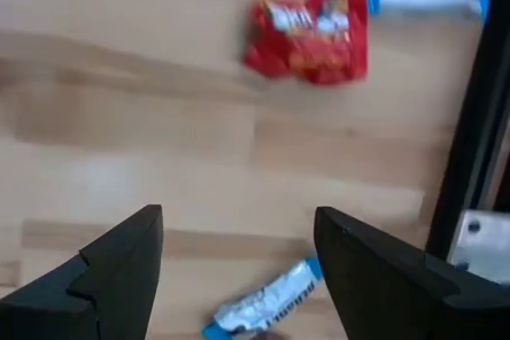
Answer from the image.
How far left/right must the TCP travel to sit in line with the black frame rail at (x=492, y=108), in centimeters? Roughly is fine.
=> 18 centimeters to the right.
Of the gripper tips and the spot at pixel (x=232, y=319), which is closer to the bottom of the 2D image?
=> The spot at pixel (x=232, y=319).
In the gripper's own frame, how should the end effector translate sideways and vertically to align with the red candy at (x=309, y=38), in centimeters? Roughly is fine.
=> 4 centimeters to the right, 5 centimeters up.
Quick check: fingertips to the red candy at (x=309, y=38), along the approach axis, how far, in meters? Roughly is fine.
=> 0.12 meters.
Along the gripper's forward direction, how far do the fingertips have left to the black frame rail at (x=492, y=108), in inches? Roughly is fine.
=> 6 inches.
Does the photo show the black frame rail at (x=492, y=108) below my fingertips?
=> No.
